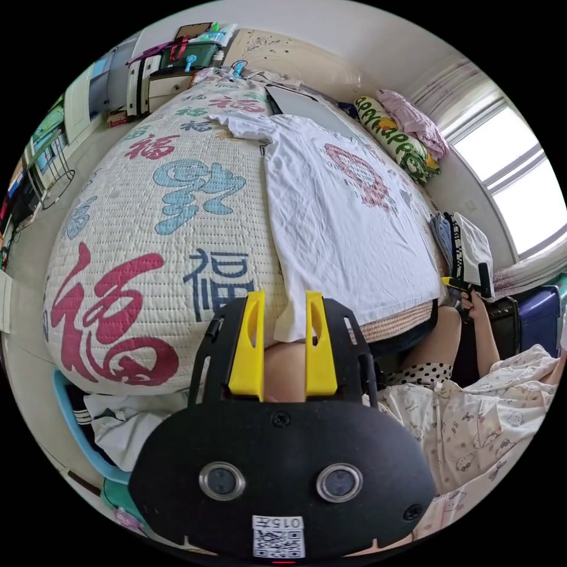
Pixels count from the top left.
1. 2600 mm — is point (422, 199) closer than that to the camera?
Yes
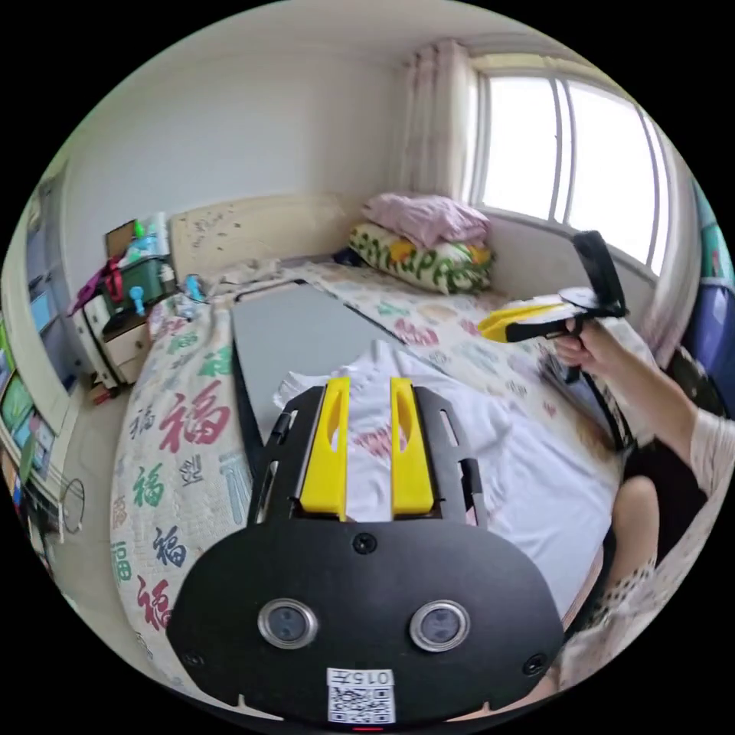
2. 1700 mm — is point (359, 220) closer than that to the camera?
No
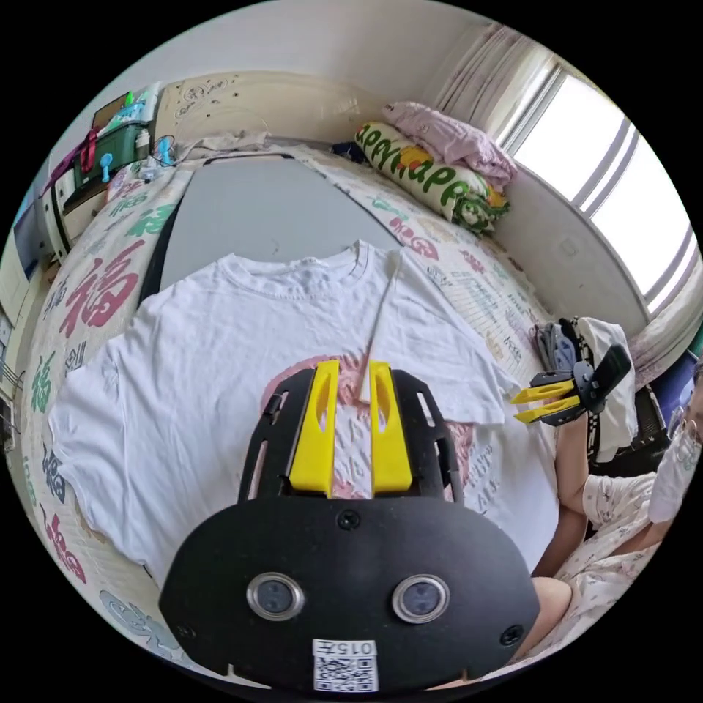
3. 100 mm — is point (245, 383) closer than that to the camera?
No
